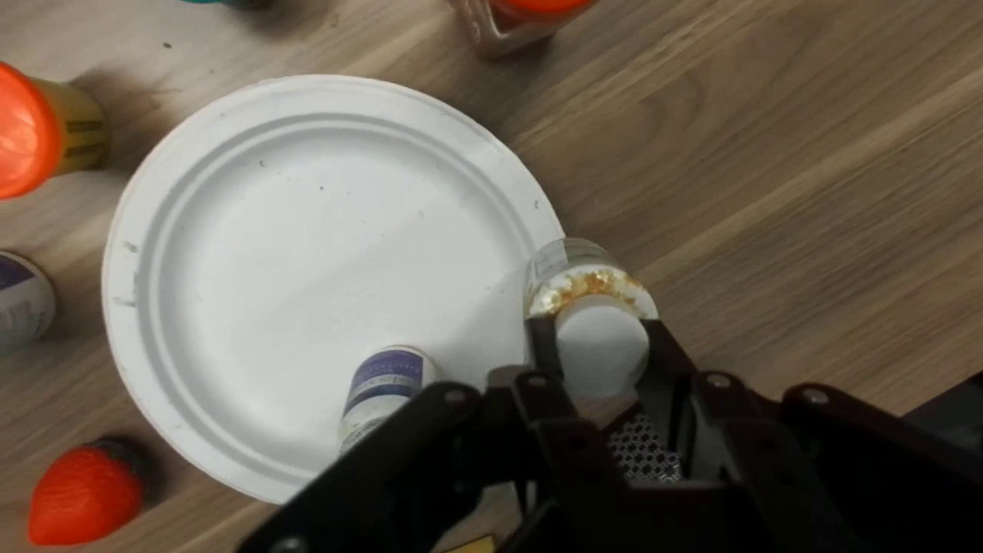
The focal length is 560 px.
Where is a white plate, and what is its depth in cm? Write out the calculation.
Pixel: (335, 220)
Endpoints: (121, 376), (508, 149)
Apparent span = √((508 - 121)² + (376 - 149)²) = 449 px
Actual span ≈ 20.7 cm
Distance from the camera = focal length × actual span / apparent span = 560 × 20.7 / 449 = 25.8 cm
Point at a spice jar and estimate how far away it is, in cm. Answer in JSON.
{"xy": [507, 24], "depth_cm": 18.9}
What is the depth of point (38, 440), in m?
0.286
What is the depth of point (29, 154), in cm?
20.3
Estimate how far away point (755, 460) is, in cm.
9.3
